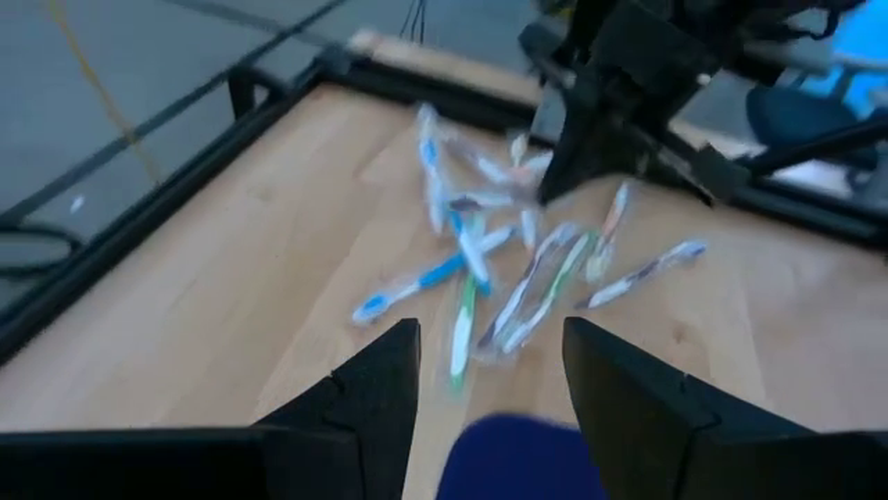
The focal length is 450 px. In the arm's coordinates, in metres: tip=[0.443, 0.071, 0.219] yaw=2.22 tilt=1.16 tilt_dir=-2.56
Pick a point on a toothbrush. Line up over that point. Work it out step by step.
Toothbrush: pixel (688, 249)
Where the gripper would land: below the image
Offset right in the image: about 0.269 m
Offset up in the image: about 0.269 m
Image right, in the arm's axes = (cos(yaw), sin(yaw)) = (cos(2.22), sin(2.22)) = (-0.605, 0.797)
Image up, in the arm's axes = (-sin(yaw), cos(yaw)) = (-0.797, -0.605)
Move = offset right * image right + offset up * image up = 0.269 * (-0.605, 0.797) + 0.269 * (-0.797, -0.605) = (-0.377, 0.052) m
Target = tip + move = (0.443, 0.071) + (-0.377, 0.052) = (0.066, 0.123) m
Length of the move = sqrt((-0.377)^2 + 0.052^2) = 0.381 m
Lined up to begin with (within 0.02 m)? 0.381 >= 0.02, so no
